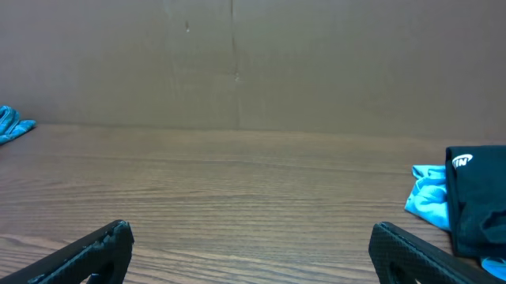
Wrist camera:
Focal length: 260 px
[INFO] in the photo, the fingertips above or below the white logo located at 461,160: below
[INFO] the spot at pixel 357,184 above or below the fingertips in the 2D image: above
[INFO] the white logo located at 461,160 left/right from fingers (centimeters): right: 29
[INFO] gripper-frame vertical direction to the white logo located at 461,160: down
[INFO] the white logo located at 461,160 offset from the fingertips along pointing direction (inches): 9
